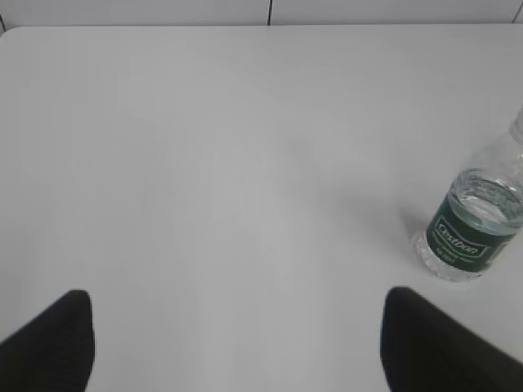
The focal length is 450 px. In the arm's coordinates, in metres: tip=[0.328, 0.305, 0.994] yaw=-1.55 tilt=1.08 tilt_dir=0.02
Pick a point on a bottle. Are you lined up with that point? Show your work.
Bottle: at (473, 226)
Going straight down, the gripper lands: below the picture
Offset right in the picture ≈ 0.188 m
Offset up in the picture ≈ 0.160 m
Picture right, in the arm's axes = (cos(yaw), sin(yaw)) = (cos(-1.55), sin(-1.55)) = (0.021, -1.000)
Picture up, in the arm's axes = (-sin(yaw), cos(yaw)) = (1.000, 0.021)
Move = offset right × picture right + offset up × picture up = 0.188 × (0.021, -1.000) + 0.160 × (1.000, 0.021) = (0.164, -0.185) m
New position = tip + move = (0.328, 0.305) + (0.164, -0.185) = (0.492, 0.120) m
Length of the move = √(0.164² + (-0.185)²) = 0.247 m
Lined up (within 0.02 m)? 0.247 ≥ 0.02, so no
